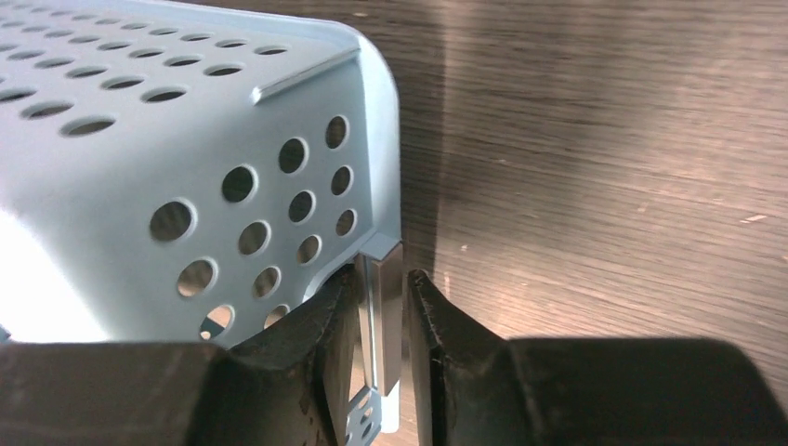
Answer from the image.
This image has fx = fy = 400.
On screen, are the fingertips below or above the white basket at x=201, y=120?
below
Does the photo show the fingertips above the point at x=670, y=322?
yes
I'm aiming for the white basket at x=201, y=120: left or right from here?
left
